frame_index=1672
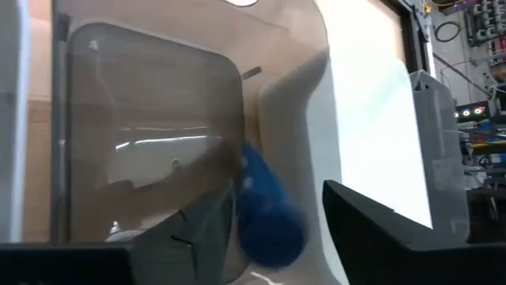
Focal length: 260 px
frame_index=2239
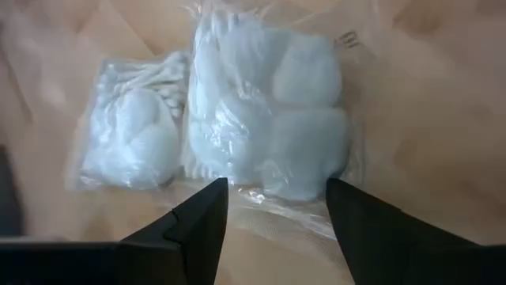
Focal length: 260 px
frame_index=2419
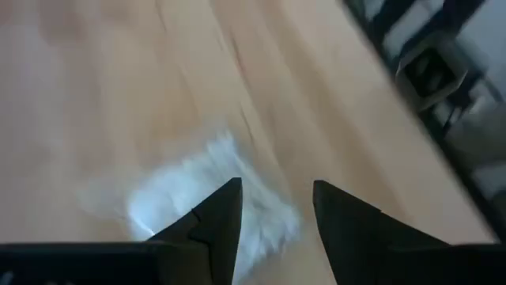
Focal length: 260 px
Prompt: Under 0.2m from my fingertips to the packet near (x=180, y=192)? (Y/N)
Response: Y

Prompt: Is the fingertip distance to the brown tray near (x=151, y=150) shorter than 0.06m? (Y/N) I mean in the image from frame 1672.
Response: N

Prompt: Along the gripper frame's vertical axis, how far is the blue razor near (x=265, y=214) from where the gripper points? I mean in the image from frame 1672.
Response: Down: 0.012m

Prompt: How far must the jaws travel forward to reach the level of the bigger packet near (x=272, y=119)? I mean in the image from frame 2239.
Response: 0.009m

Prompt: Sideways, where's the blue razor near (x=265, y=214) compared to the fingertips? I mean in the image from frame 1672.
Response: Left: 0.006m

